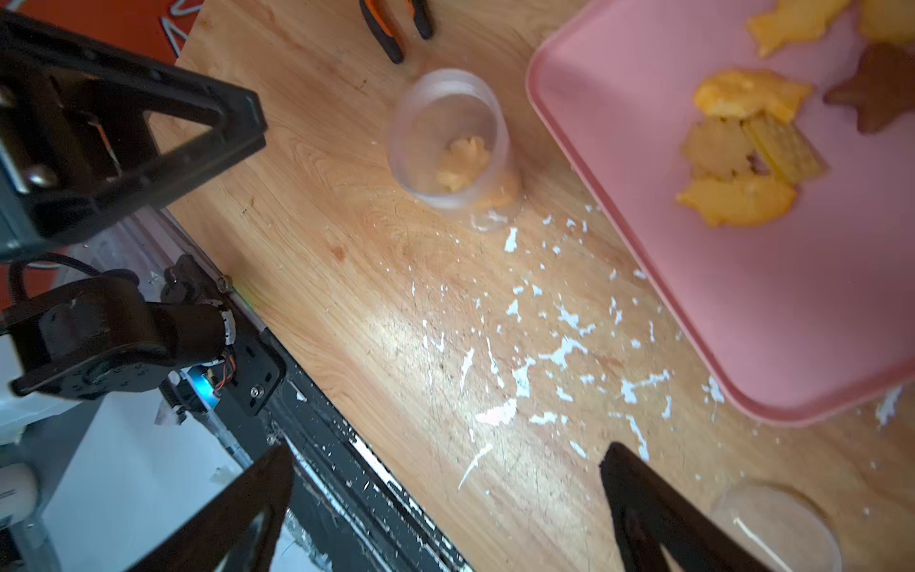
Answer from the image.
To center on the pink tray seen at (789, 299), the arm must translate right.
